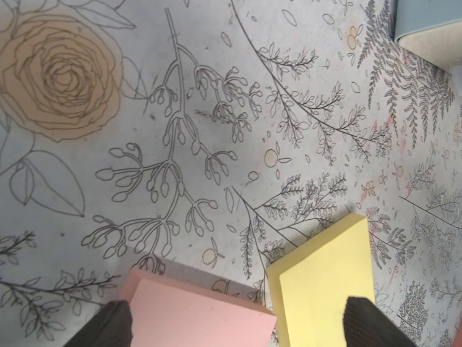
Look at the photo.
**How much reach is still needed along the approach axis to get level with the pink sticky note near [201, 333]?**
about 0.6 in

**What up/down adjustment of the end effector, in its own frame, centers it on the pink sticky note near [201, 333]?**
1.4 in down

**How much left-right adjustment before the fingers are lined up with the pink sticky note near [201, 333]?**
0.5 in to the left

